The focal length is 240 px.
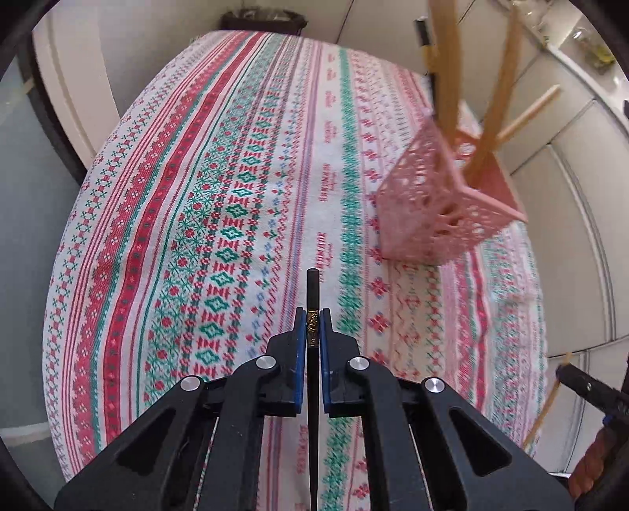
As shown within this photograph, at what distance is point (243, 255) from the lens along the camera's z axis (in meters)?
0.151

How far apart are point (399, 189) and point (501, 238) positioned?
7.37 inches

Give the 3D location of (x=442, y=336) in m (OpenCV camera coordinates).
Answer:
(0.102, 0.063, 0.167)

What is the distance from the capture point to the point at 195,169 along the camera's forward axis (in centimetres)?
16.3

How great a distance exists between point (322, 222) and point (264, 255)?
0.163 feet

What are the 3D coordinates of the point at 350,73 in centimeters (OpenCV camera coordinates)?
(5.3, -26.8, 27.5)

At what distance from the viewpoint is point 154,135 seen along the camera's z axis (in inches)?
6.40

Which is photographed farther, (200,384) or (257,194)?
(257,194)

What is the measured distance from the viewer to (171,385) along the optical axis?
0.110 m

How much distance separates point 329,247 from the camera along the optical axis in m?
0.169

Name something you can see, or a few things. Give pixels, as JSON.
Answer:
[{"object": "black chopstick", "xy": [311, 291]}]

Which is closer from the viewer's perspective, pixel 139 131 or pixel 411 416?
pixel 411 416

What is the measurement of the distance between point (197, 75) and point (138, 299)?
25.5 cm

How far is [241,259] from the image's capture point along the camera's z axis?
0.149 meters

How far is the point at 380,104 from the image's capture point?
0.260 metres

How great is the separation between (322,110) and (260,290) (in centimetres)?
19.7

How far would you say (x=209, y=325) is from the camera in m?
0.130

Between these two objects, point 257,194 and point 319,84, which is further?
point 319,84
